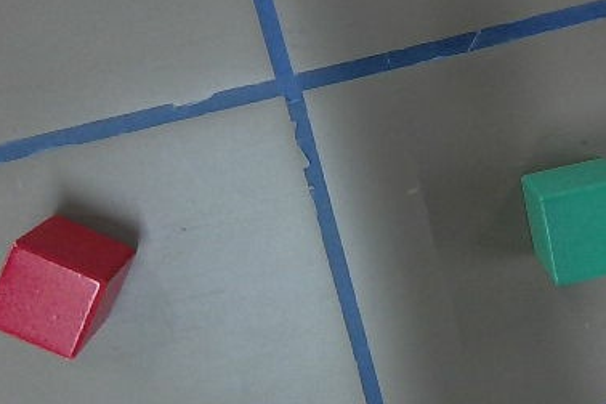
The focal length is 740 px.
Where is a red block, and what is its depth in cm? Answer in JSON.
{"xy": [63, 271], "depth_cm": 37.1}
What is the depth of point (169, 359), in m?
0.435
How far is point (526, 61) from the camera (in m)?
0.407
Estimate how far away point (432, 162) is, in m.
0.416
